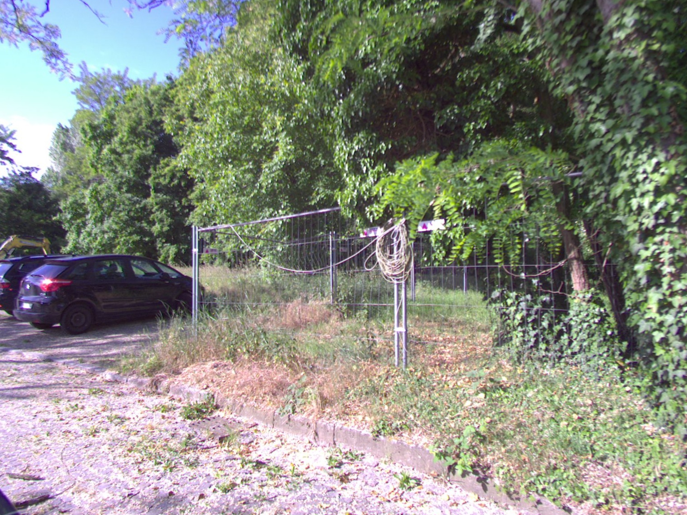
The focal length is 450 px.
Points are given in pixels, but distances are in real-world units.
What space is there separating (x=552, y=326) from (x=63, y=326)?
9820 millimetres

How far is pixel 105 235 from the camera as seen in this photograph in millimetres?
32385

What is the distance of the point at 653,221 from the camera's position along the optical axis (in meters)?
2.50

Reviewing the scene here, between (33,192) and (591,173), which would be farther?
(33,192)

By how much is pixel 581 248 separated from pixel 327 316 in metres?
5.70

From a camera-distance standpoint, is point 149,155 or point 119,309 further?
point 149,155

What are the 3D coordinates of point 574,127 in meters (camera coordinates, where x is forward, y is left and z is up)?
(4.25, -2.15, 1.18)

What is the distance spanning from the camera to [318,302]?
8865mm

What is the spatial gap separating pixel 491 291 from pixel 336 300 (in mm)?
5047

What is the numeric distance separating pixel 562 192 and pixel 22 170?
56.2 m

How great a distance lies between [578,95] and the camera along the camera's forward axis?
111 inches

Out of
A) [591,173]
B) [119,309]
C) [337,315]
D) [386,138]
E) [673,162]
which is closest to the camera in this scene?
[673,162]

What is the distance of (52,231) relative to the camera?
4654 cm

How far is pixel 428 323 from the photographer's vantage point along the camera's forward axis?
8.71m

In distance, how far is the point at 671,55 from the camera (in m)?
2.04

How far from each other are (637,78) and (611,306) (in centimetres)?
239

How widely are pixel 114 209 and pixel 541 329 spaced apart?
3109 centimetres

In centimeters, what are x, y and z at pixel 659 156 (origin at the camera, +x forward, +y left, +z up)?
(221, -152, 47)

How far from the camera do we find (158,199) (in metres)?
29.1

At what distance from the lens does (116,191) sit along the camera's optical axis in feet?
104

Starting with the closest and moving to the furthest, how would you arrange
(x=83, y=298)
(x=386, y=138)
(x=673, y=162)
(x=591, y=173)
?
(x=673, y=162) → (x=591, y=173) → (x=386, y=138) → (x=83, y=298)

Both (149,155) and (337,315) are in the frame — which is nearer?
(337,315)

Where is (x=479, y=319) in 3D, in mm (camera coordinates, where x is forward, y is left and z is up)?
(9574, -2860, -1281)
